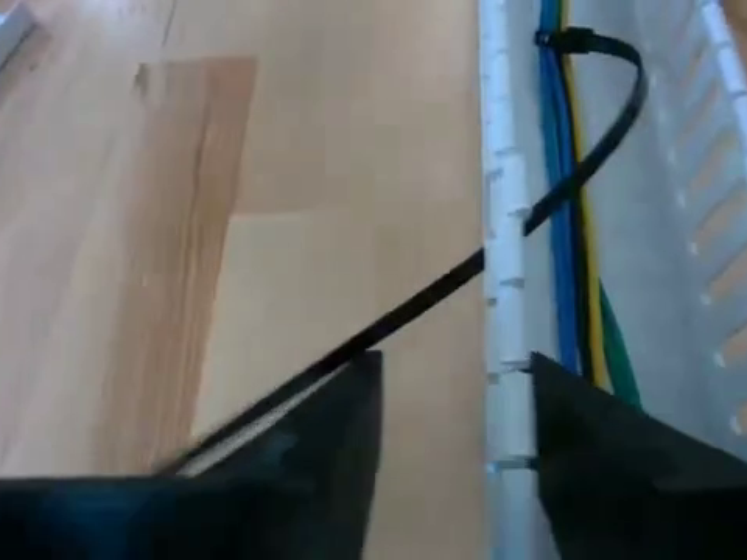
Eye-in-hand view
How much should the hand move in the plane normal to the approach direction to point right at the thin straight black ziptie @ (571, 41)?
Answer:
right by 4.7 centimeters, up by 7.5 centimeters
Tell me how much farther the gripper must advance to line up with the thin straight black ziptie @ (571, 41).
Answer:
approximately 9.5 centimeters
